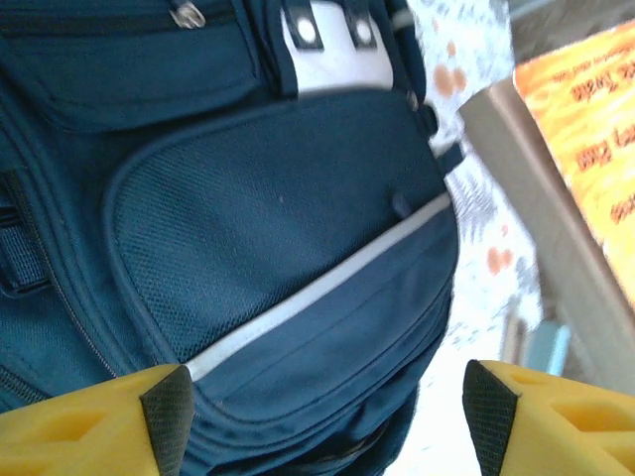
1. Cropping in from just one edge, from which edge, bottom or top, would the small orange book located at 576,89 survive longer than the zipper located at 186,17?
Options: top | bottom
top
2. If you widened the canvas to add room next to the small orange book located at 576,89 on the side away from the zip located at 16,192, which edge would you extend, left or right?
Options: right | left
right
3. Suppose the camera were aimed squarely at the zipper located at 186,17. Which way, left or right, should it pan to center the zip located at 16,192?
Options: left | right
left
